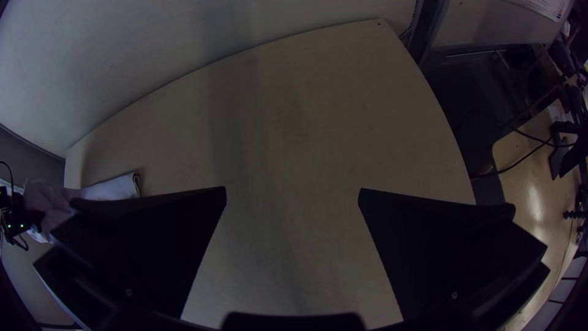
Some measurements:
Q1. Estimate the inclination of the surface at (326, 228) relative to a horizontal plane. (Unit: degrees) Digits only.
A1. 0

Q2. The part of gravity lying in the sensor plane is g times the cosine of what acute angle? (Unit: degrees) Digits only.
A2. 74

